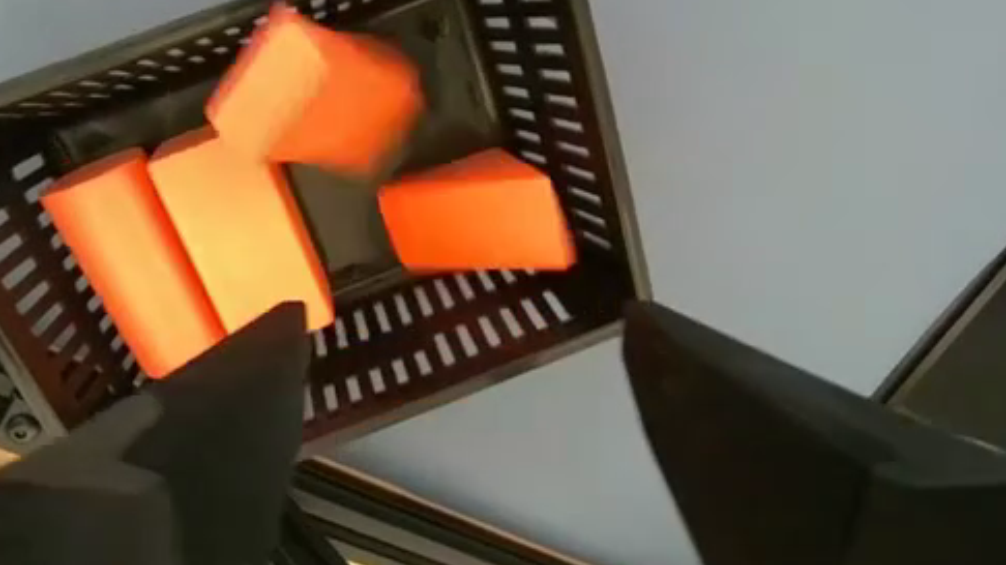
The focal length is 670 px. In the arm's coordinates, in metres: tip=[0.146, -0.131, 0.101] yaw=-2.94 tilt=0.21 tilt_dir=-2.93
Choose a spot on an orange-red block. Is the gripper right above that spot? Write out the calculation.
Orange-red block: pixel (472, 214)
Going straight down, the gripper lands at: (373, 168)
Offset right in the image ≈ 0.025 m
Offset up in the image ≈ -0.009 m
Image right, in the arm's axes = (cos(yaw), sin(yaw)) = (cos(-2.94), sin(-2.94)) = (-0.980, -0.200)
Image up, in the arm's axes = (-sin(yaw), cos(yaw)) = (0.200, -0.980)
Move = offset right × image right + offset up × image up = 0.025 × (-0.980, -0.200) + (-0.009) × (0.200, -0.980) = (-0.026, 0.004) m
Target = tip + move = (0.146, -0.131) + (-0.026, 0.004) = (0.120, -0.127) m
Distance to move = √((-0.026)² + 0.004²) = 0.026 m
Lined up (within 0.02 m)? 0.026 ≥ 0.02, so no
